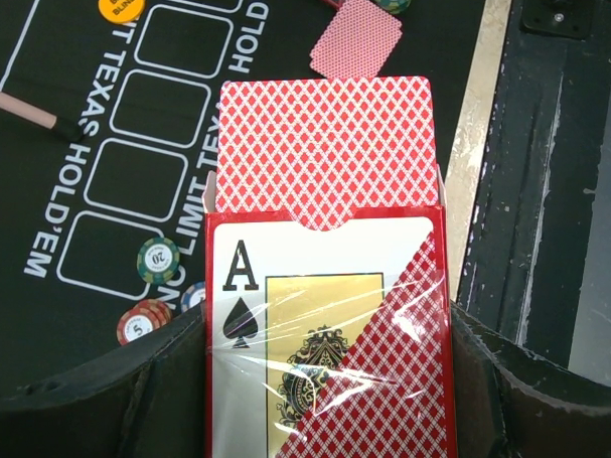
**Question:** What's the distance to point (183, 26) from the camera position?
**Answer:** 48 cm.

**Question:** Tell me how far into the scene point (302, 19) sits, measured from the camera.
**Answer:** 46 cm.

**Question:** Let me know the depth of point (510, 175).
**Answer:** 41 cm.

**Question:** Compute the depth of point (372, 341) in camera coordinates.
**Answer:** 11 cm.

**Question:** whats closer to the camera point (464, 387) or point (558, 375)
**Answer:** Point (558, 375).

